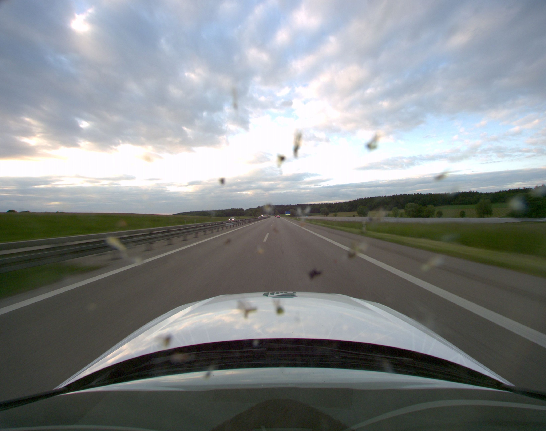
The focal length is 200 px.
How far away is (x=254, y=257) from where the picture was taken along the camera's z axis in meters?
7.54

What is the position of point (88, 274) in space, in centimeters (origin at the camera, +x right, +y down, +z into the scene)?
(-536, 171, 581)

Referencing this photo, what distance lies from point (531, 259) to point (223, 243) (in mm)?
12296

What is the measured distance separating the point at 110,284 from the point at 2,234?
25.5 m

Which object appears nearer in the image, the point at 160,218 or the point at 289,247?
the point at 289,247

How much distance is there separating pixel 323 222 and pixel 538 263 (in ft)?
97.5

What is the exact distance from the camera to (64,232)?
950 inches

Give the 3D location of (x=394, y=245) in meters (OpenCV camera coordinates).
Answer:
(5.72, 1.50, 9.95)

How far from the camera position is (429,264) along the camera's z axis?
6.17 meters

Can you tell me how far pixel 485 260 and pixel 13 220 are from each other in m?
39.5

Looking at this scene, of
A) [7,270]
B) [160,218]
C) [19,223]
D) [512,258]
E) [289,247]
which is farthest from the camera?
[160,218]

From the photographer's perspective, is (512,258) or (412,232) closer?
(512,258)

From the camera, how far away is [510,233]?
736cm

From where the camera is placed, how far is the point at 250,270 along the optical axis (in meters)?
5.84

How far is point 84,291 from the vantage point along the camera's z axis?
4403 millimetres

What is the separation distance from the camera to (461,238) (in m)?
9.35

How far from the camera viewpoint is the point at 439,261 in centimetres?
651

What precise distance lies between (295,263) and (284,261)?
561 millimetres

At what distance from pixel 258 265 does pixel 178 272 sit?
2.27 metres

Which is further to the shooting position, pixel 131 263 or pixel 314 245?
pixel 314 245

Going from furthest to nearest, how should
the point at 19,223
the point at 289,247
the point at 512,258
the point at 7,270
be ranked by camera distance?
the point at 19,223, the point at 289,247, the point at 512,258, the point at 7,270

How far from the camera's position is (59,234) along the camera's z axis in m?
22.8

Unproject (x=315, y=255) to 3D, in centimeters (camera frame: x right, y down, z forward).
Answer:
(148, 154, 783)
